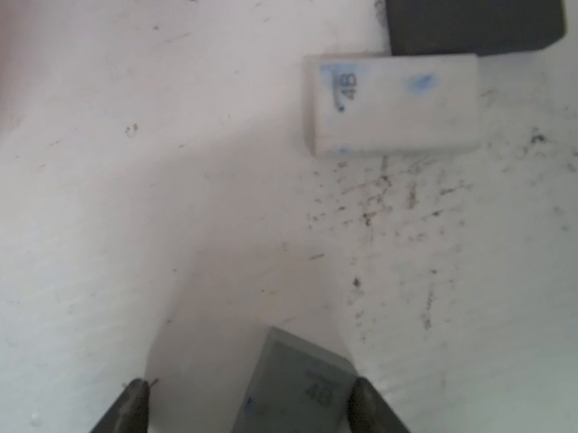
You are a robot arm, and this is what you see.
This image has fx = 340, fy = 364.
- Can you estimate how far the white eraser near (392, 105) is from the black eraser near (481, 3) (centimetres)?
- ~3.7 centimetres
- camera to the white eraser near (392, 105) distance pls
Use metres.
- ~0.091 metres
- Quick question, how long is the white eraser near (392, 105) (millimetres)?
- ~45 millimetres
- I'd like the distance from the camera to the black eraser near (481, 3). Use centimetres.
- ~9.2 centimetres
